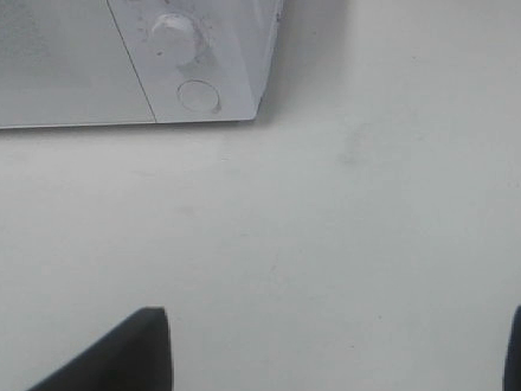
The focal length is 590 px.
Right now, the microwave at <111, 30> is 422mm from the gripper tips.
